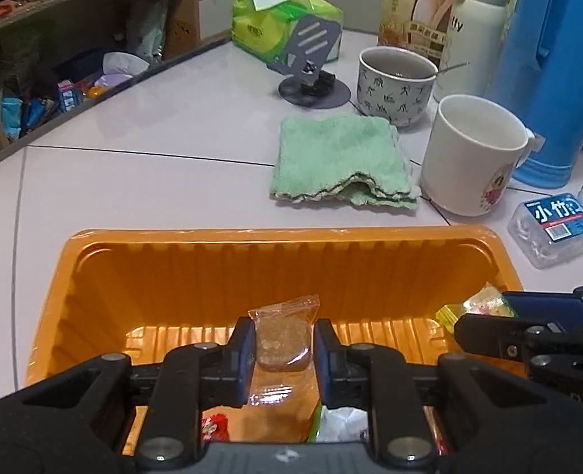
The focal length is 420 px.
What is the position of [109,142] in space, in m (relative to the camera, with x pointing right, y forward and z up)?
(-0.190, 0.405, 0.097)

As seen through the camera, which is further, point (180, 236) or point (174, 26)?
point (174, 26)

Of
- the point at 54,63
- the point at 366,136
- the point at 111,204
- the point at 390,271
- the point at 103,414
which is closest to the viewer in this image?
the point at 103,414

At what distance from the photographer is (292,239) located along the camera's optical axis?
0.241 m

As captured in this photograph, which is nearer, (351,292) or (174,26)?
(351,292)

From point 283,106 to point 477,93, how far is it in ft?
0.773

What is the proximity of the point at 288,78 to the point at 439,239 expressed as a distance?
0.342 meters

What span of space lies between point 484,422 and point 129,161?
38.9 cm

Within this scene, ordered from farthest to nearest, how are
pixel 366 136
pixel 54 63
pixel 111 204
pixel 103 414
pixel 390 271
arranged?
pixel 54 63 → pixel 366 136 → pixel 111 204 → pixel 390 271 → pixel 103 414

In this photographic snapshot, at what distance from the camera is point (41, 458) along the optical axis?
5.1 centimetres

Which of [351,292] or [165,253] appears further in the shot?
[351,292]

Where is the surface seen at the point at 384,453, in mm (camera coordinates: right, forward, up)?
(15, 60, -35)

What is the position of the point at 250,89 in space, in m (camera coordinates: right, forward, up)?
(-0.050, 0.491, 0.179)

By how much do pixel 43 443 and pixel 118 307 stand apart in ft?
0.676

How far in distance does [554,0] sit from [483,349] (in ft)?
1.017

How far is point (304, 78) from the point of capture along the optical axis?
17.19 inches

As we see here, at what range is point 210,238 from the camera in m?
0.238

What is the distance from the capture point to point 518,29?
0.302 metres

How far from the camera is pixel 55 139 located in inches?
16.02

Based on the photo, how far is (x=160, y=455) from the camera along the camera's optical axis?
0.059m

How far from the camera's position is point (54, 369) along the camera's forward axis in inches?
7.08

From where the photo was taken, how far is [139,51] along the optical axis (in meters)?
1.049

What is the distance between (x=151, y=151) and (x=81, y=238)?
189 millimetres
